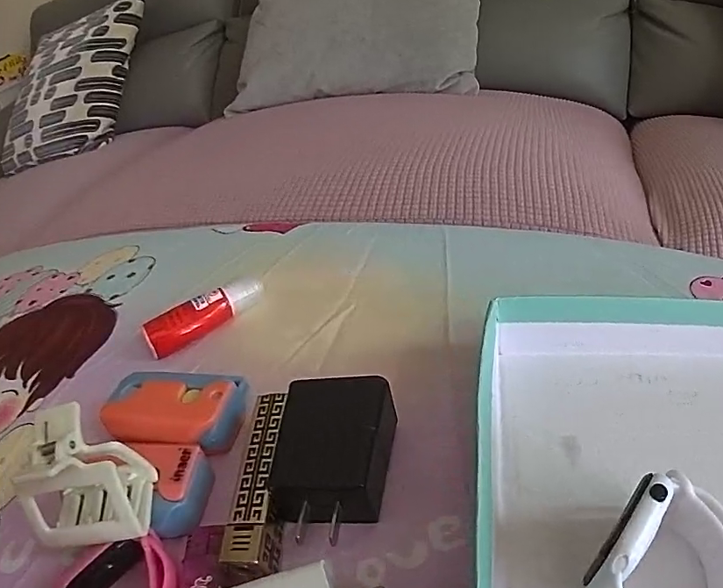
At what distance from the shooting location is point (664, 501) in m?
0.129

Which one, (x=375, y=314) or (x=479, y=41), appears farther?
(x=479, y=41)

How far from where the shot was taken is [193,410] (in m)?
0.227

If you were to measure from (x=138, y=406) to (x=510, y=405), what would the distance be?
0.557ft

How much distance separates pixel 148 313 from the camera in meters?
0.339

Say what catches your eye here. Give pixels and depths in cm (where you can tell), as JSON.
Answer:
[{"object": "grey sofa", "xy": [550, 3], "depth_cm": 80.7}, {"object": "white smartwatch", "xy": [657, 546]}]

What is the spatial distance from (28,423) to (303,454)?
19.9cm

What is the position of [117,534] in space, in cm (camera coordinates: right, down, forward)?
(-9.4, 8.1, 17.1)

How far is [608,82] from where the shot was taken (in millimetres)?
802

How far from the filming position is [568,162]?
498 mm

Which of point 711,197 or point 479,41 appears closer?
point 711,197

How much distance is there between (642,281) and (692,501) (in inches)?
7.11

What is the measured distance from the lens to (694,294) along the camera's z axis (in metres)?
0.271

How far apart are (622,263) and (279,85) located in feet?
2.189

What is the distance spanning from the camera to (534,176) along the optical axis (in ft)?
1.539

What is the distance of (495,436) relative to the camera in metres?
0.204

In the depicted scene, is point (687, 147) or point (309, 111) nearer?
point (687, 147)

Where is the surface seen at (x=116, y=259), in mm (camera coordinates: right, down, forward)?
(-209, -41, 432)
